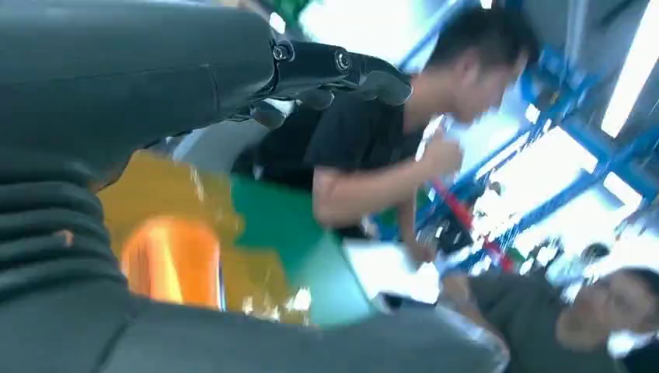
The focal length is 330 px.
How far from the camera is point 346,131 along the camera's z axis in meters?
0.814
